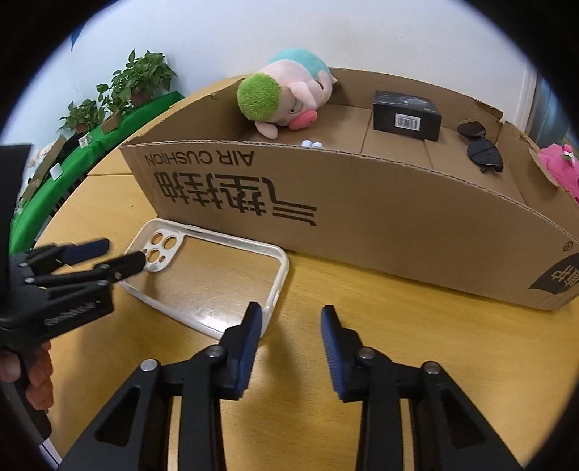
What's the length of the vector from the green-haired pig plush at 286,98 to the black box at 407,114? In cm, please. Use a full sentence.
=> The estimated distance from the black box at 407,114 to the green-haired pig plush at 286,98 is 17 cm.
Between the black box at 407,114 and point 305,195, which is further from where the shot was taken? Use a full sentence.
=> Between the black box at 407,114 and point 305,195, the one that lies farther from the camera is the black box at 407,114.
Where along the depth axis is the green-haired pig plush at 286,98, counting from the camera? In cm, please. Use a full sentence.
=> In camera coordinates, the green-haired pig plush at 286,98 has a depth of 21 cm.
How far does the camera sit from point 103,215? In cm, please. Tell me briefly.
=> The depth at point 103,215 is 24 cm.
